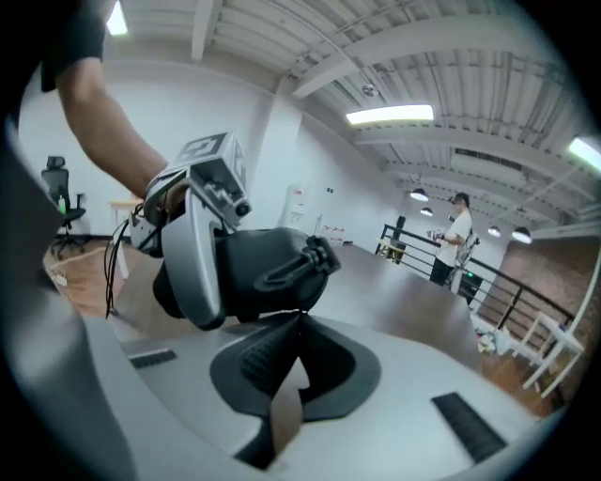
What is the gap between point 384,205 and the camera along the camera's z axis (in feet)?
15.18

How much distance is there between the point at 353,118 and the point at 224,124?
189.4 cm

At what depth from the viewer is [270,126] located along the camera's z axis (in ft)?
5.88

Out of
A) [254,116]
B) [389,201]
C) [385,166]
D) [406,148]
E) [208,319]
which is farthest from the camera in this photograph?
[389,201]

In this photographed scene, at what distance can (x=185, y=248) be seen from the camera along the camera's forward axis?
9.8cm

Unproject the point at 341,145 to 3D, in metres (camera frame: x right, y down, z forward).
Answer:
(0.965, -2.129, 2.847)

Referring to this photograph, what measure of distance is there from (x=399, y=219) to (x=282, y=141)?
10.732 ft

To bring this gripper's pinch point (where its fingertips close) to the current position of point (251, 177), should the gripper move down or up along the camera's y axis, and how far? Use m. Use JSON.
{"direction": "up", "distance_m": 1.022}

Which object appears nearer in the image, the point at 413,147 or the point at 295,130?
the point at 295,130

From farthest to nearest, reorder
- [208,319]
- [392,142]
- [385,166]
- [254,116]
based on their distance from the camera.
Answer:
[385,166], [392,142], [254,116], [208,319]

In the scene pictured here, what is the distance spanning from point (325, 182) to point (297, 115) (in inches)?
59.46

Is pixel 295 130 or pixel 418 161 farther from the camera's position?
pixel 418 161

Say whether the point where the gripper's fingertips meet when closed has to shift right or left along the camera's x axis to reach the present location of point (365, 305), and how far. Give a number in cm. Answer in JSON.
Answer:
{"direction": "right", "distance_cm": 19.4}

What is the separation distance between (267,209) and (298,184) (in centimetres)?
74.2

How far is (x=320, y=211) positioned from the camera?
10.675 ft

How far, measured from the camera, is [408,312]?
0.34 metres

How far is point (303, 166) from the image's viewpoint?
2.63 metres

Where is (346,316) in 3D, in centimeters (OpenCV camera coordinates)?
(11.4, 18.8, 30.6)

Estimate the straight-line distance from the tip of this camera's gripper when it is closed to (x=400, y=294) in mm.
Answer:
538

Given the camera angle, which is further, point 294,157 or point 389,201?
point 389,201

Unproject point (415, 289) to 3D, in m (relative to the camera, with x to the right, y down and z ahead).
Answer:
(0.511, 0.228, 0.501)

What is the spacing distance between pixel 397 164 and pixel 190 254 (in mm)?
5287

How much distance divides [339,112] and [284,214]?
245.2cm

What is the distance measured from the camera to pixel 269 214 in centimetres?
237.9

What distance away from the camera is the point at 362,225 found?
429.2 centimetres

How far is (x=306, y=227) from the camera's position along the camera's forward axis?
3.19m

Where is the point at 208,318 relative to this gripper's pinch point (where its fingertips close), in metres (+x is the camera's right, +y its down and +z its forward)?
(-0.066, 0.012, -0.013)
